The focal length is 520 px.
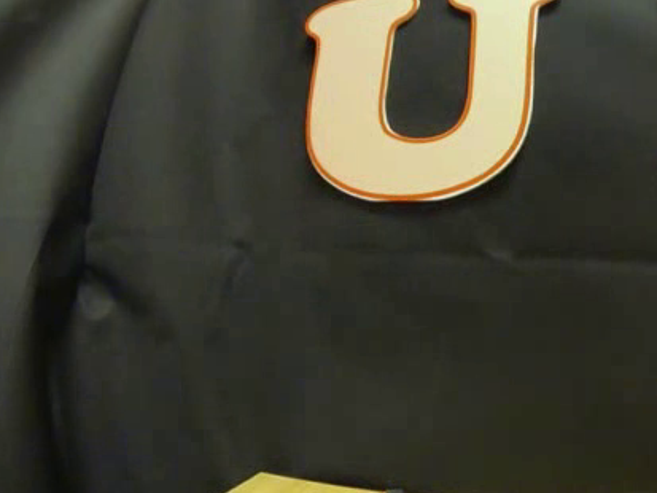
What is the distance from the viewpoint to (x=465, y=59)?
22.03 inches

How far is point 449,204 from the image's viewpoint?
0.56 m

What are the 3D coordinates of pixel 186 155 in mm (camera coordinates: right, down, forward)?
(-210, -145, 699)

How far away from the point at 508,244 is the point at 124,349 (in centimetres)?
53.1

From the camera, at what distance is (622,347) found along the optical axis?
1.543 ft

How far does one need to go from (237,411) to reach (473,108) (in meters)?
0.53

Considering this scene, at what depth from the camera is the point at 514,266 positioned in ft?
1.72

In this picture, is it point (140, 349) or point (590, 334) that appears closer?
point (590, 334)

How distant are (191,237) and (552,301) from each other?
0.47 m

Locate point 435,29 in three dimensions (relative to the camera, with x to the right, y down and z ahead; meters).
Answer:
(0.108, -0.311, 0.582)

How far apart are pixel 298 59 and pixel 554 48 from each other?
0.34 metres

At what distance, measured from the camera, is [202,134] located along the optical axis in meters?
0.71

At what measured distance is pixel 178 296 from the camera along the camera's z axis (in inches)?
26.48

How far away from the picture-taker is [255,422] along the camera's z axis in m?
0.67

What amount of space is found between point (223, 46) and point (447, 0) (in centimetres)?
33.7

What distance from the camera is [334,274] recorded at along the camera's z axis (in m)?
0.62

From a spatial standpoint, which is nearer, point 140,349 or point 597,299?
point 597,299

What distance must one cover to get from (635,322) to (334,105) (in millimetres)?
468

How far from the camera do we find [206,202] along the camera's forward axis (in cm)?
69.4

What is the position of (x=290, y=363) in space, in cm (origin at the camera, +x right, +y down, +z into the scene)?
(-5.6, 16.7, 65.0)

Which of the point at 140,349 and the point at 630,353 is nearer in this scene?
the point at 630,353
